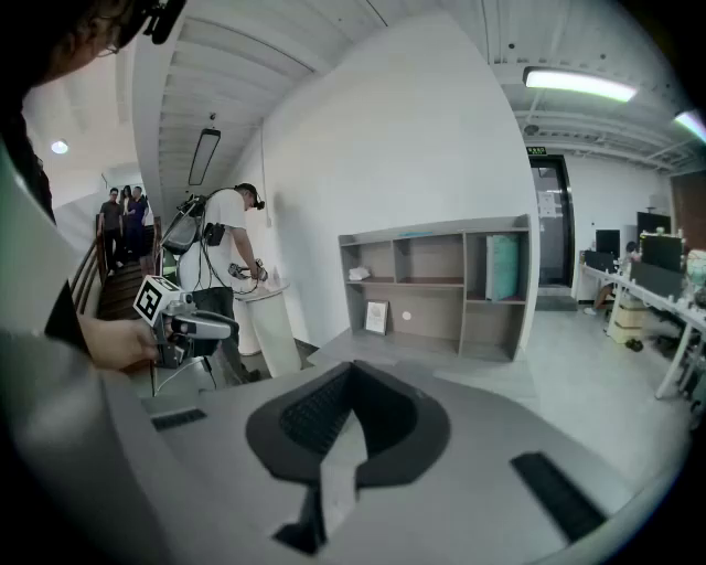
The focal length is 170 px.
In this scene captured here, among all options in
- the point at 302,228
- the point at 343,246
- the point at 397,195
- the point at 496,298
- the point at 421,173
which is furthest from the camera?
the point at 302,228

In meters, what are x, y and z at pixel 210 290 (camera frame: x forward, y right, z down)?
(0.849, -0.899, 0.060)

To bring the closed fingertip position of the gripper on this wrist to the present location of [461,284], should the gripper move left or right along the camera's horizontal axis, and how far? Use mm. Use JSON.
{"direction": "right", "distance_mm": 450}

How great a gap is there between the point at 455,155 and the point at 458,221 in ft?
1.038

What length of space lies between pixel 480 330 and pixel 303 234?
134.0 centimetres

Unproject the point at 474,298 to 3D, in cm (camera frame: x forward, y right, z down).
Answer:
(60.4, 50.4, 7.2)

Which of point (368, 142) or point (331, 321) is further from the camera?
point (331, 321)

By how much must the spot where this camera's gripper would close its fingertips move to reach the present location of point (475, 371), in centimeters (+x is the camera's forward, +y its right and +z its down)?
(43.9, 50.9, 31.9)

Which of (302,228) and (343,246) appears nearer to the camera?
(343,246)

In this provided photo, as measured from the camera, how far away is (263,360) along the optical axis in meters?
1.487

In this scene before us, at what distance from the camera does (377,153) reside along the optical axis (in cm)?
78.9

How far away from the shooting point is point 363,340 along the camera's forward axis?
0.939m

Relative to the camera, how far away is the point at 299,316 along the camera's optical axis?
1.575 m

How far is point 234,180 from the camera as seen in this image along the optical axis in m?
1.941

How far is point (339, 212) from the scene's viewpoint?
1.033m

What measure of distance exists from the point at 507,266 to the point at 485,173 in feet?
1.355

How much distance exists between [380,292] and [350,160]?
0.842 m

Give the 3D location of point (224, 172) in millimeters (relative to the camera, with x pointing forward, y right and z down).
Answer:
(2088, -2190, -1837)

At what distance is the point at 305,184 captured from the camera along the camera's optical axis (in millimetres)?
1155

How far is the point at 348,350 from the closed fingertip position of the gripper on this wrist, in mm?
815

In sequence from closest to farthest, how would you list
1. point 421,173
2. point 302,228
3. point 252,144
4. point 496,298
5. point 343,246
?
point 496,298 < point 421,173 < point 343,246 < point 302,228 < point 252,144

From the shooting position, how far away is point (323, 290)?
4.203 ft

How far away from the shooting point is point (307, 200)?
1172 mm

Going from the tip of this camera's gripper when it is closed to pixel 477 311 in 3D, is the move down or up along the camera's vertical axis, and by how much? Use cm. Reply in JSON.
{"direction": "down", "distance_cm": 9.6}

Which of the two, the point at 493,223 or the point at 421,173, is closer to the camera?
the point at 493,223

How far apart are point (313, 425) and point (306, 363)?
1.574 metres

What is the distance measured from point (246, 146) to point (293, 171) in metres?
1.314
